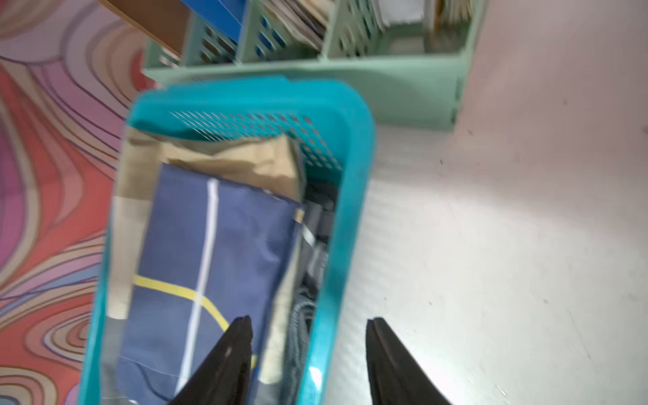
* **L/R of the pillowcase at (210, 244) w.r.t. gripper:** left
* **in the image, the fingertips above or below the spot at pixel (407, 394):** above
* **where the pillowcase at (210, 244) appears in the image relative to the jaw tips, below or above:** above
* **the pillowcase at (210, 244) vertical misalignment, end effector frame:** 35 millimetres down
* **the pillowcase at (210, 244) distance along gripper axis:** 103 millimetres
